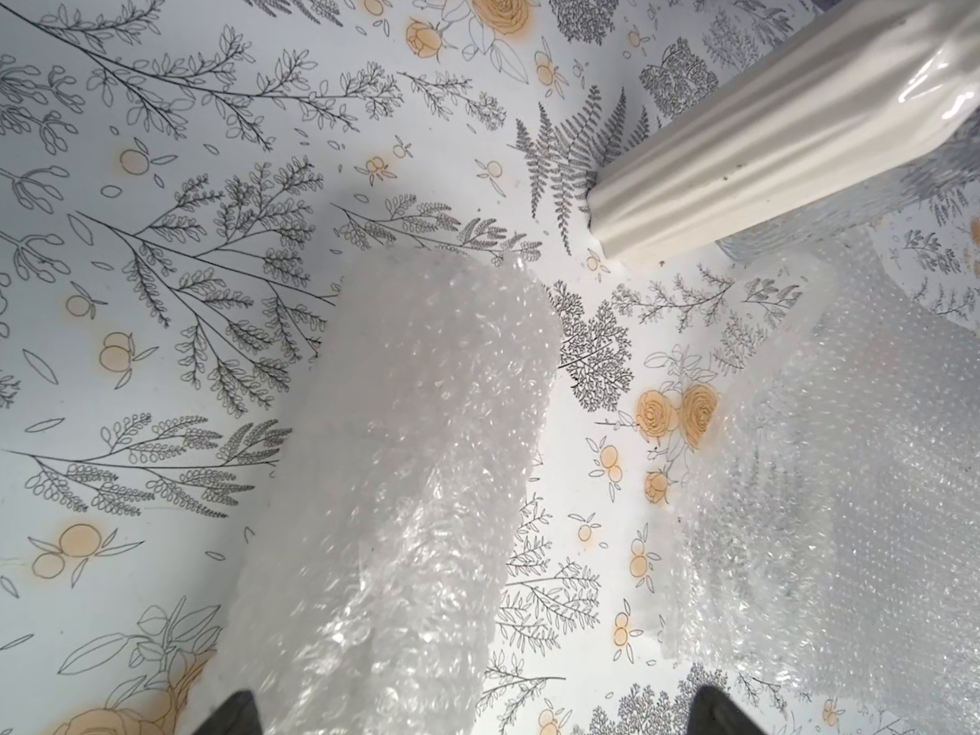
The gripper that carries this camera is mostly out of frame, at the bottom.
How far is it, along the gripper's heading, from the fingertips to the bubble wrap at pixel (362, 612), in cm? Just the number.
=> 5.0
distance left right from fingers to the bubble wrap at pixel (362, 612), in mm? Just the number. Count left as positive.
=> 30
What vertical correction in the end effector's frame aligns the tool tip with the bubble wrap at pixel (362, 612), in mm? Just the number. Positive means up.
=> -30
